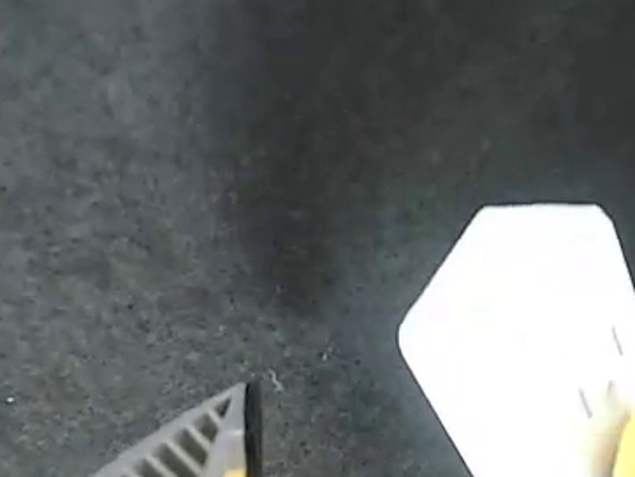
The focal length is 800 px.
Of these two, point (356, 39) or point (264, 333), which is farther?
point (264, 333)

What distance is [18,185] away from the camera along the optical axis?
115 mm

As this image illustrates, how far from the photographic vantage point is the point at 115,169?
115mm

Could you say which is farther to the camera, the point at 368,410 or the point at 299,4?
the point at 368,410

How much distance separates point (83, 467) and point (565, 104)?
0.103 meters

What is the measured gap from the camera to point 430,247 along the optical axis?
123 mm

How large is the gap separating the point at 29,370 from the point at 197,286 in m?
0.034

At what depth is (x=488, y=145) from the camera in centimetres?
11.5

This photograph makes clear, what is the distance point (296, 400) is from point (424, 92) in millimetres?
58

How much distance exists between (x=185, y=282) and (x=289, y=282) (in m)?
0.016

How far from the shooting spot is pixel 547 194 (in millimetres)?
120

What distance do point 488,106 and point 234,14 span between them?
36 millimetres

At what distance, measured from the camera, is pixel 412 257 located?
0.124 metres

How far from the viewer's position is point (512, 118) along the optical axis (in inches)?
4.46

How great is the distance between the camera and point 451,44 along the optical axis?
0.108 meters

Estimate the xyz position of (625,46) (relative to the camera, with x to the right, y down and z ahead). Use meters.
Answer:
(0.041, -0.025, 0.109)

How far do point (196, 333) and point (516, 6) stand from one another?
0.225ft

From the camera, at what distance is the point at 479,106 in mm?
112

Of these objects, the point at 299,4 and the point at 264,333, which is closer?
the point at 299,4

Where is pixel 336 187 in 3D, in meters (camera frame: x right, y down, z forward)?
(0.003, -0.007, 0.117)

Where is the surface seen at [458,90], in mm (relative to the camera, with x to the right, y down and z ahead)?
(19, -20, 111)
